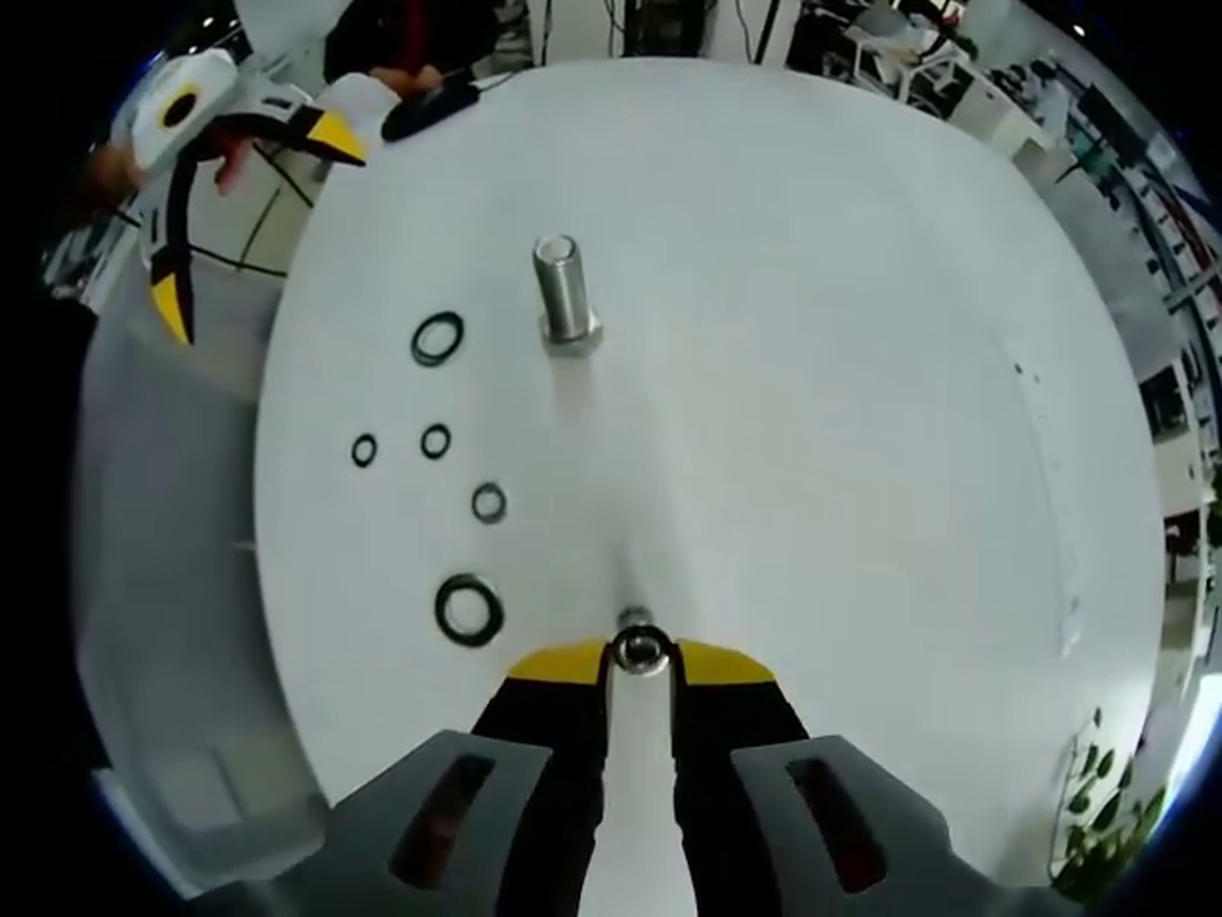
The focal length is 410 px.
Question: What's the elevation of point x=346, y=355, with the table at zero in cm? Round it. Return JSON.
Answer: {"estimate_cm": 0}

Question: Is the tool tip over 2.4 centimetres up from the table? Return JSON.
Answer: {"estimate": true}

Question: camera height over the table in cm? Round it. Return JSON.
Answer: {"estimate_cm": 18}

